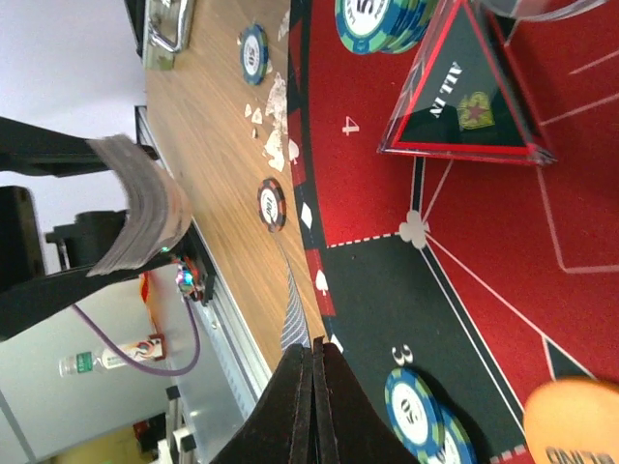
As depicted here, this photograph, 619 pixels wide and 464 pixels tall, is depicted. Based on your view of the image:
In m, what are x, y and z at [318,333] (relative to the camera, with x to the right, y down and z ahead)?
(0.005, 0.068, 0.258)

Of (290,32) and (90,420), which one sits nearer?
(290,32)

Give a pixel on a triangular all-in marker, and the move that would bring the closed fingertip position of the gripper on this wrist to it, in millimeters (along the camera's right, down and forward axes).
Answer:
(464, 106), offset (52, -76, 33)

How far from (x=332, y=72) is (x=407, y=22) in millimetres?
65

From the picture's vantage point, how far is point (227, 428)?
507 millimetres

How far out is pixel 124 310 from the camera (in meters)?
0.860

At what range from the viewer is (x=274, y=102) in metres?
0.255

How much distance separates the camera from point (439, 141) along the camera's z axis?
0.140 meters

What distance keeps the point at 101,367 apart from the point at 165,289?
260mm

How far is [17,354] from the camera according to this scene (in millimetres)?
760

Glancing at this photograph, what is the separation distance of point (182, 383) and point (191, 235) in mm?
426

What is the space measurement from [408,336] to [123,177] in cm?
14.1

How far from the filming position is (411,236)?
0.544 feet

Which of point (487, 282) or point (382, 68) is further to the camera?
point (382, 68)

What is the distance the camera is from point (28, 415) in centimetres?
85.4

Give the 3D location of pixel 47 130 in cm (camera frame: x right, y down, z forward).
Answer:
(-11.7, -4.6, 16.6)

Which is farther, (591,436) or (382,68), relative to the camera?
(382,68)

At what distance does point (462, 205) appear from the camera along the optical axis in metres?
0.141
